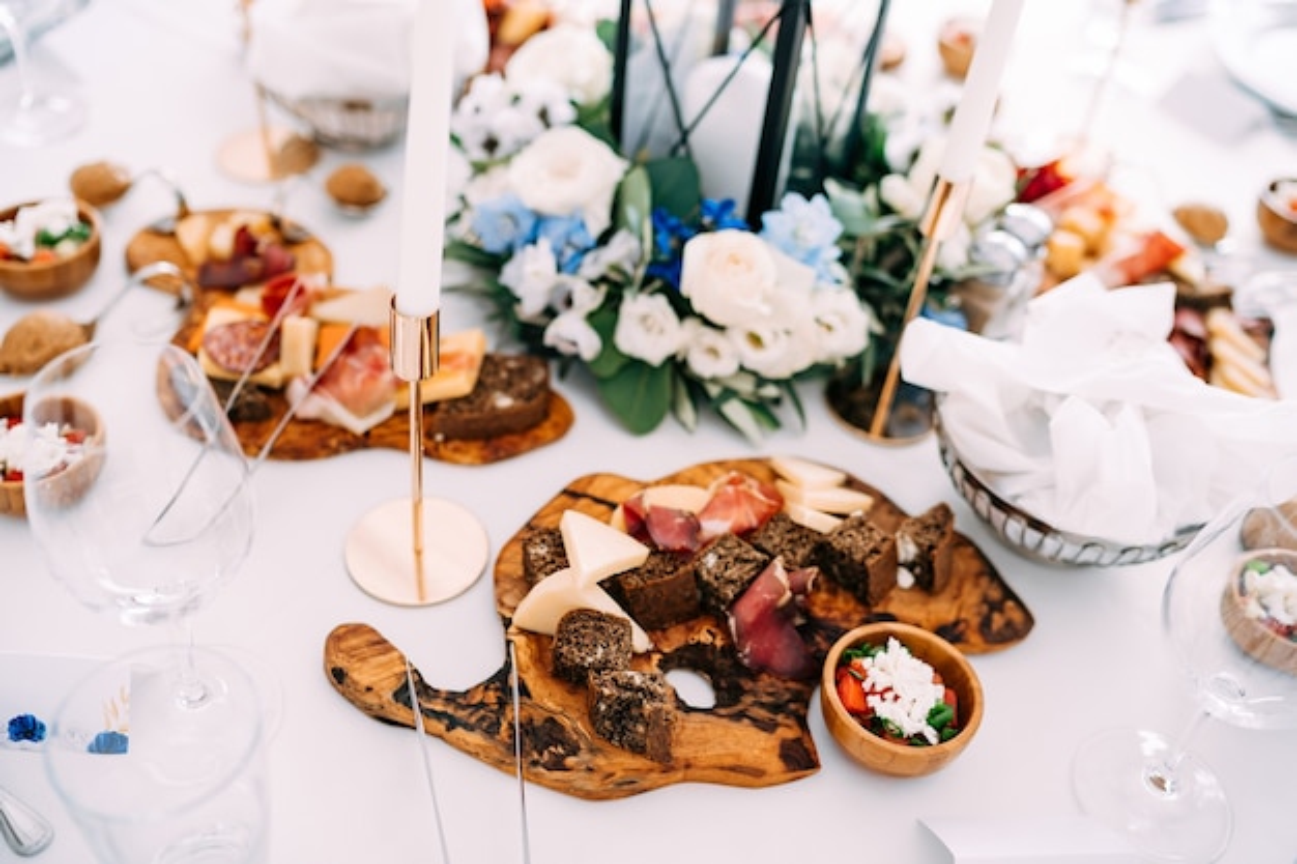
the stemmed glass at column 148, row 574 size along longest axis (centimetres)	26
the bowl with feta and tomato at column 900, row 699 width across (centimetres)	9
distance the small wooden bowl at column 887, row 749 to the bowl with feta and tomato at column 900, row 699 (centimetres)	3
the stemmed glass at column 148, row 574 grip opening (centimetres)	9
the small wooden bowl at column 887, row 749 real width (centimetres)	8
